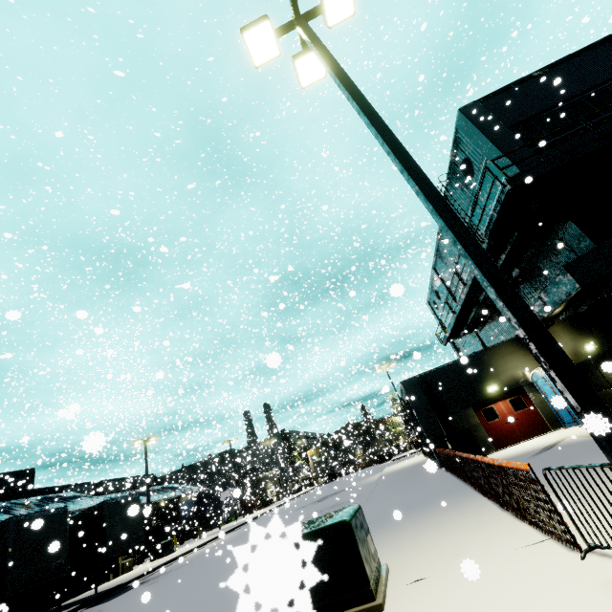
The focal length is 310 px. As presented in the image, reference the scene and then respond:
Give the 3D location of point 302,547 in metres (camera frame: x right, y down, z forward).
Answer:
(0.00, 0.35, 0.44)

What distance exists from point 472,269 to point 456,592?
158 inches

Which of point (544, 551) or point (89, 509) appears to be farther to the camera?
point (89, 509)

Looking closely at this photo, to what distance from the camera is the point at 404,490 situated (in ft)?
44.8

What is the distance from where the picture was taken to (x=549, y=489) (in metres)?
7.04

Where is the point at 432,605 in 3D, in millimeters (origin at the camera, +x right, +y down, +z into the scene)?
(1545, 3655, 3730)

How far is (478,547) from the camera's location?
4.92 meters

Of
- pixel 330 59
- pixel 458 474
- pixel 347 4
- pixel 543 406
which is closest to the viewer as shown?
pixel 330 59

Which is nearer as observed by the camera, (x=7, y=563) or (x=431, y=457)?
(x=7, y=563)

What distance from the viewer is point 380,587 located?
4.54 meters

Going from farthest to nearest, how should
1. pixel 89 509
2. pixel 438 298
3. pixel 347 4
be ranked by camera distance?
1. pixel 438 298
2. pixel 89 509
3. pixel 347 4

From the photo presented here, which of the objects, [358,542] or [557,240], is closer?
[358,542]

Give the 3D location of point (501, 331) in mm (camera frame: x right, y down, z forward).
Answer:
(13950, 1808, 21828)

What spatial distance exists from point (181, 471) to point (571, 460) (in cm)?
5843

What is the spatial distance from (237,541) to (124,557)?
1626 cm

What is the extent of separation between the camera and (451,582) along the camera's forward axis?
4.11 metres

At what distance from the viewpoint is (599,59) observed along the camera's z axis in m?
14.6

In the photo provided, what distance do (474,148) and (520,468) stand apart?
657 inches

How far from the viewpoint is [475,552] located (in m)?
4.77

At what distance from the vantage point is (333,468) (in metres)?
63.3

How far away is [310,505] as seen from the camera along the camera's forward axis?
1057 inches

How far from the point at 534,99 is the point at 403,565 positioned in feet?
64.2

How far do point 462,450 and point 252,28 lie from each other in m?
18.6
